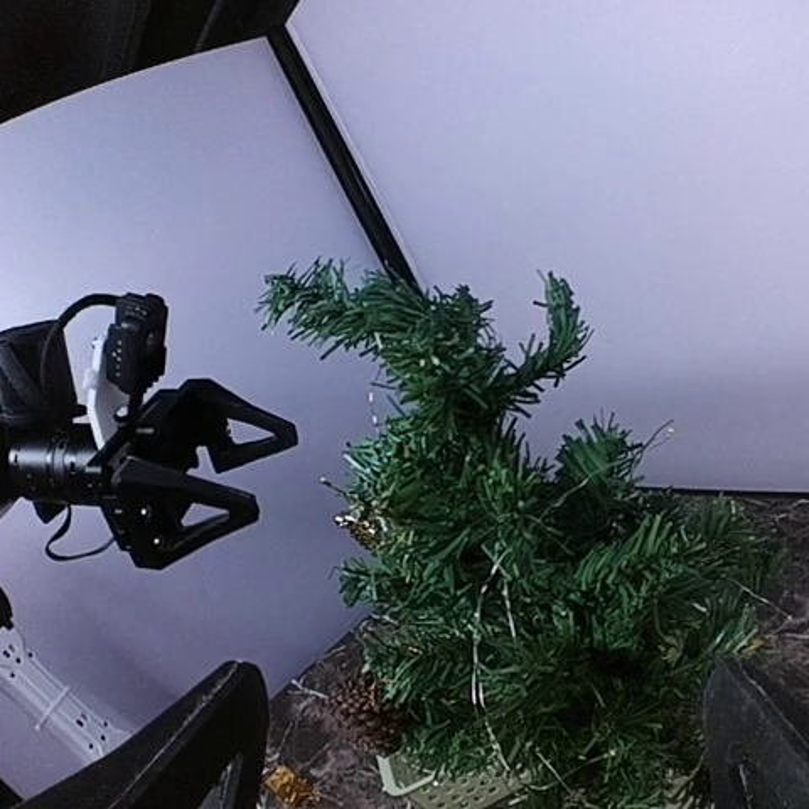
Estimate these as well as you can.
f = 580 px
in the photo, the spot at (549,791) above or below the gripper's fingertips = below
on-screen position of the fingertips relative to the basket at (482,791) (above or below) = above
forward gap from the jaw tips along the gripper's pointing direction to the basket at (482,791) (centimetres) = 18
